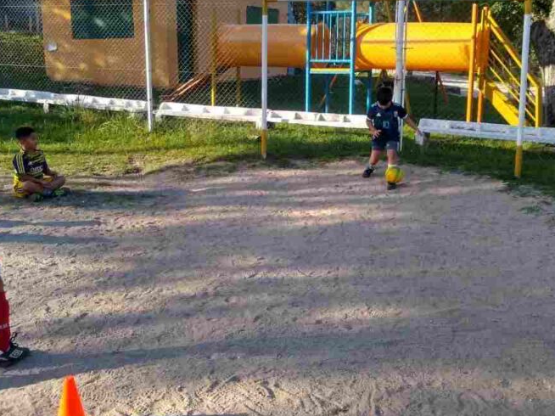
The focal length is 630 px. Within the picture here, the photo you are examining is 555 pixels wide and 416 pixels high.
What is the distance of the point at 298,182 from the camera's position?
7.33 m

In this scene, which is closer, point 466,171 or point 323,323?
point 323,323

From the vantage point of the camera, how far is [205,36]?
1689 cm

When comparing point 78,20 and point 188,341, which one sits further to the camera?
point 78,20

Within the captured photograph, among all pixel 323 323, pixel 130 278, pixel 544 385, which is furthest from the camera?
pixel 130 278

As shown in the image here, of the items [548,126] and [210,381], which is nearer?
[210,381]

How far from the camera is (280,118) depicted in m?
9.19

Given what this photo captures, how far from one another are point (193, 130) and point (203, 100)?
13.7ft

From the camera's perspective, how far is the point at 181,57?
54.6 ft

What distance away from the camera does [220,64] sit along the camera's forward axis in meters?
12.8

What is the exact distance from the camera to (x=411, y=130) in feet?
31.9

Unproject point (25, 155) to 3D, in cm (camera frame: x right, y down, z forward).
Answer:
(-262, -55, 660)

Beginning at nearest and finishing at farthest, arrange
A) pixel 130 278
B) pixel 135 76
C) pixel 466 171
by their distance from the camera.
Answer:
pixel 130 278
pixel 466 171
pixel 135 76

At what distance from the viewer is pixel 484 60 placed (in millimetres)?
9186

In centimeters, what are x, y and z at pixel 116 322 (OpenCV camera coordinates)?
(-99, 70, 396)

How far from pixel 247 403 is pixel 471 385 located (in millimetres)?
1112

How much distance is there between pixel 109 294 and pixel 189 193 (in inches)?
108

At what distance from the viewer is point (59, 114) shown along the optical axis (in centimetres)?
1126

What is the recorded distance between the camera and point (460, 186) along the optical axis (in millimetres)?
7031

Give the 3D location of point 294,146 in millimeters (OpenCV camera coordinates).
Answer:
(239, -889, 9072)

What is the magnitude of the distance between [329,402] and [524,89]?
5319 millimetres

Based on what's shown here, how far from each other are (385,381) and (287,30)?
945 cm

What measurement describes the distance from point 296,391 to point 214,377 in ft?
1.46
